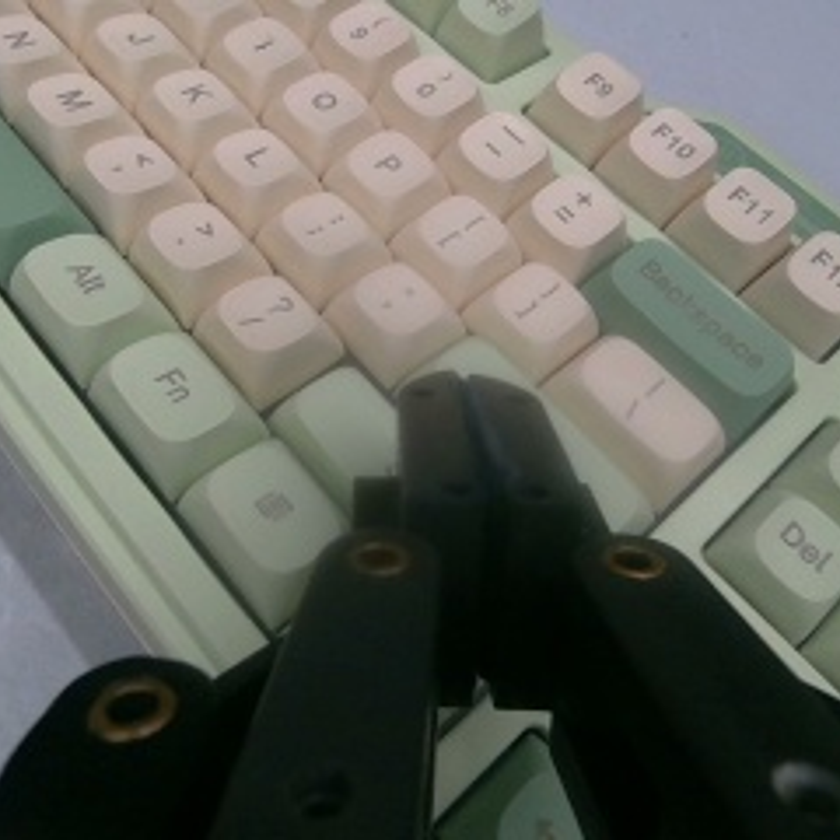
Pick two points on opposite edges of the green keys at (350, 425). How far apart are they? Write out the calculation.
True span ~ 1.5 cm
Edges: (308, 464), (384, 396)
Span in pixels = sqrt((384 - 308)**2 + (464 - 396)**2) = 102 px
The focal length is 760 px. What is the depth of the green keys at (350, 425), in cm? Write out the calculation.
Depth = focal length * true span / span in pixels = 760 * 1.5 / 102 = 11.2 cm
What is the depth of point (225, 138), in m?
0.134
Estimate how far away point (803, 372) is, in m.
0.133
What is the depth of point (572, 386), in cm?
12.1
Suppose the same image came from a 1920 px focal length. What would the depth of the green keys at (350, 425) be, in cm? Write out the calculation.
Depth = focal length * true span / span in pixels = 1920 * 1.5 / 102 = 28.2 cm
